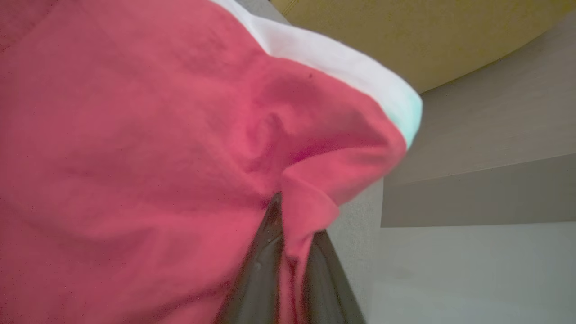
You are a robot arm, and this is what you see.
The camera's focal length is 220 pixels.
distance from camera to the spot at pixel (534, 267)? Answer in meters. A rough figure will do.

About 0.34m.

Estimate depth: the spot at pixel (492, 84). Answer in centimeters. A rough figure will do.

About 35cm from the camera.

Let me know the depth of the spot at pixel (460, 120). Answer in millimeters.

Close to 368mm.

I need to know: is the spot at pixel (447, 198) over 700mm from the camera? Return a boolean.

false

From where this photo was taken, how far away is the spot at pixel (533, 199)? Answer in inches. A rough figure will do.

Somewhere near 13in.

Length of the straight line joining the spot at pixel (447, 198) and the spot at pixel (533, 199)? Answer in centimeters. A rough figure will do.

Looks like 12cm.

